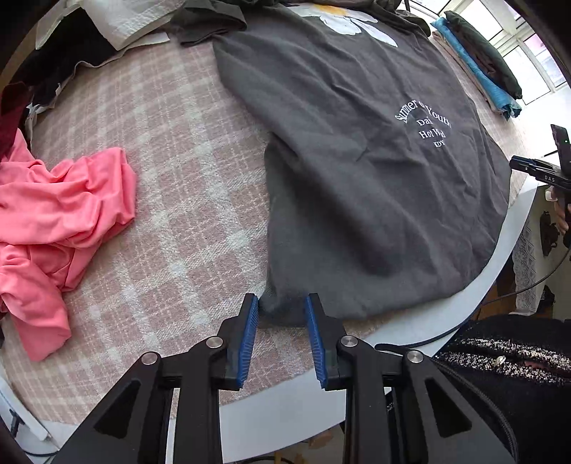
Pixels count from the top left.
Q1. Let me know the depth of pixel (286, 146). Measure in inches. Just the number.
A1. 5.7

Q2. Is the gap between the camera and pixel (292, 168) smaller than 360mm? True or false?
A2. True.

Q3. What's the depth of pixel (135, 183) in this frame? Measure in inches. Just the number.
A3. 5.1

